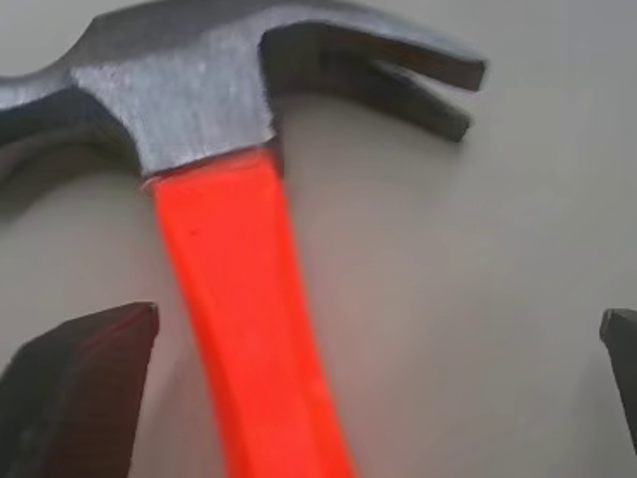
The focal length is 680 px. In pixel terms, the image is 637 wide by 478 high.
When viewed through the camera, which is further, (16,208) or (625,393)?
(16,208)

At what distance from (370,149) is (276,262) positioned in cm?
4.3

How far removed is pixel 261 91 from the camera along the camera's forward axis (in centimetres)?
12.5

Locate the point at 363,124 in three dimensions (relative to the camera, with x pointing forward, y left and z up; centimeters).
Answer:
(14.8, -1.0, 2.5)

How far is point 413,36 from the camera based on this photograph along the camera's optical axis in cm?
13.0

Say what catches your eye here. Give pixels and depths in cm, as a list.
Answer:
- hammer [240, 297]: 11.1 cm

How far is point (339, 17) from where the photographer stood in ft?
0.428

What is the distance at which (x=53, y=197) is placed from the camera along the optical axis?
5.67 inches

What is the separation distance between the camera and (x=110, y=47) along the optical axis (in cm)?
12.9

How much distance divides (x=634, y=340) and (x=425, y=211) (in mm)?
55

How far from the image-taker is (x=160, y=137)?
0.402ft

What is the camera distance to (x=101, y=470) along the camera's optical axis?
0.249ft

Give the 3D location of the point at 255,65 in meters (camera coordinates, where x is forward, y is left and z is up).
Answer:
(0.127, 0.011, 0.032)

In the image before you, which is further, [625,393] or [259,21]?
[259,21]

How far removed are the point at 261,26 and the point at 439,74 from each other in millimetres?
35

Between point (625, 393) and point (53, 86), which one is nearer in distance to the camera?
point (625, 393)

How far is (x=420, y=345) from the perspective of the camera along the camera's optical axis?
0.401 feet
